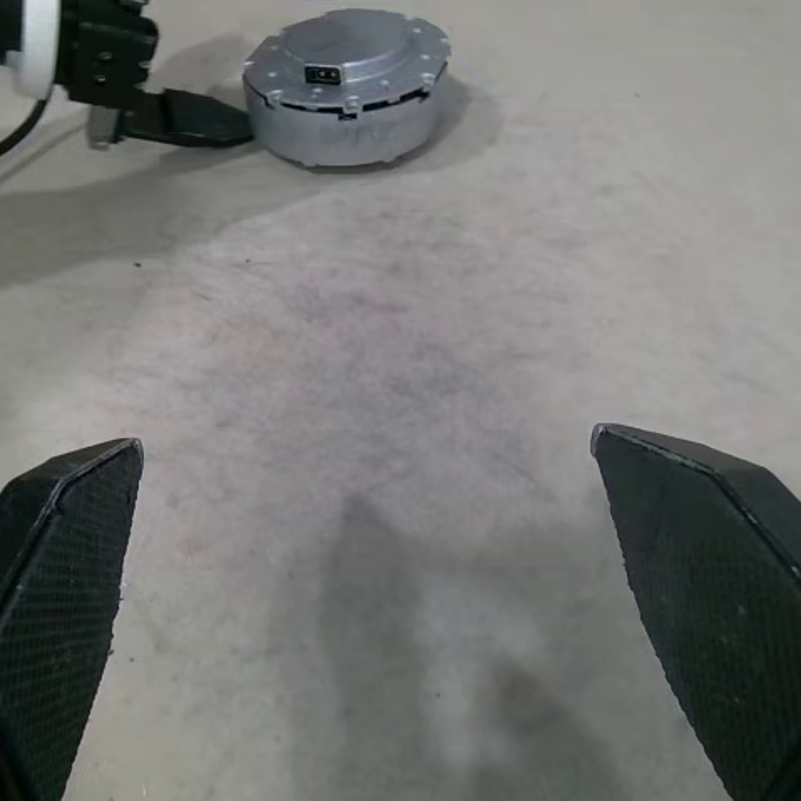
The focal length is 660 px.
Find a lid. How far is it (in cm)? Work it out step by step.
Position in the image: (362, 39)
Opposite edges: (252, 53), (446, 66)
Span in pixels = √((446 − 252)² + (66 − 53)²) = 194 px
Actual span ≈ 9.0 cm
Depth = focal length × actual span / span in pixels = 660 × 9.0 / 194 = 30.6 cm
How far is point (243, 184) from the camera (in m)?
0.303
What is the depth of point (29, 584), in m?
0.063
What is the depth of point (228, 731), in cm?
15.8
